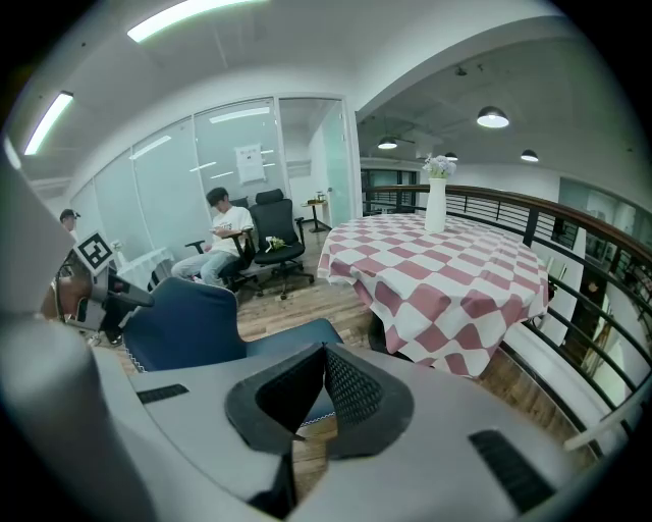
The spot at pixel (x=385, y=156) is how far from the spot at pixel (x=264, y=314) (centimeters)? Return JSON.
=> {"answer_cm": 596.5}
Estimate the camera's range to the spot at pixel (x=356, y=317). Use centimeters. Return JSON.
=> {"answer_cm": 120.4}
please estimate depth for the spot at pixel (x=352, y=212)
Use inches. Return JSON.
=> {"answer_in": 90.6}
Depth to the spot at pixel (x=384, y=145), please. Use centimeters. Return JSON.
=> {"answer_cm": 350.3}
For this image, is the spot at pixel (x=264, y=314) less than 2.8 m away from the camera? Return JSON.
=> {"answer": true}
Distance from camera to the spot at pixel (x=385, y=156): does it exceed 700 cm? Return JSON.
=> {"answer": false}
